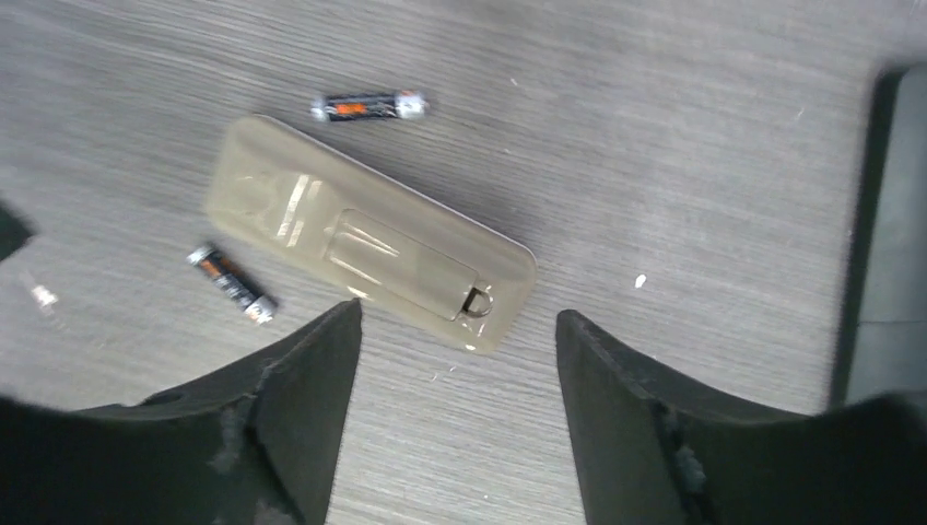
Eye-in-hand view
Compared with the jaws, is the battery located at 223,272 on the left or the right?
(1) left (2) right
(1) left
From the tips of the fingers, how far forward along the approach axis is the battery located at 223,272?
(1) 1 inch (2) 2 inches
(2) 2 inches
